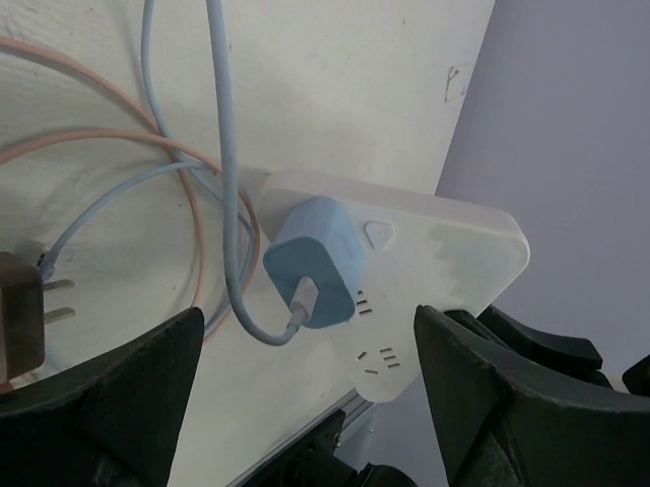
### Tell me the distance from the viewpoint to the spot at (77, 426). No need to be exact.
Around 3 in.

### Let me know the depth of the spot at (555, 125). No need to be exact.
Around 23 in.

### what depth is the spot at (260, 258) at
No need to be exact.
Around 11 in.

